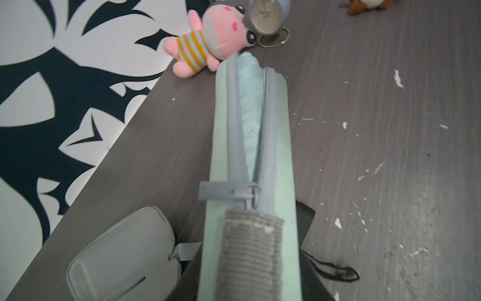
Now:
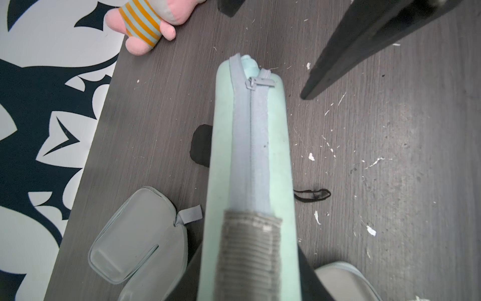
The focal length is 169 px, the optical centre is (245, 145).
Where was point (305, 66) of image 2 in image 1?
[341, 124]
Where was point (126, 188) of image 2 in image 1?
[131, 200]
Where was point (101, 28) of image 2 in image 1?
[155, 49]
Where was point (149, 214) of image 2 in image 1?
[146, 237]
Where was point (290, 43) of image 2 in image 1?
[328, 99]
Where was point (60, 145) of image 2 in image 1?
[85, 139]
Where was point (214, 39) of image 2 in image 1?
hidden
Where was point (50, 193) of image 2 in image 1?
[58, 183]
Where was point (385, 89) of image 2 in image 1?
[431, 170]
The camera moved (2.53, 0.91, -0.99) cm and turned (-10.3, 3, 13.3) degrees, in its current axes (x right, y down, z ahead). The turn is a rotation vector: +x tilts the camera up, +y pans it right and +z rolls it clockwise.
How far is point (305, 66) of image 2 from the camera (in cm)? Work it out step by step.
Same point in image 1: (341, 124)
Lens distortion: small, but non-square pixels can throw off triangulation
Depth: about 26.9 cm
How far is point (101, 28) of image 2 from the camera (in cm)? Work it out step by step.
Same point in image 1: (155, 49)
Lens distortion: small, but non-square pixels can throw off triangulation
Depth: about 45.3 cm
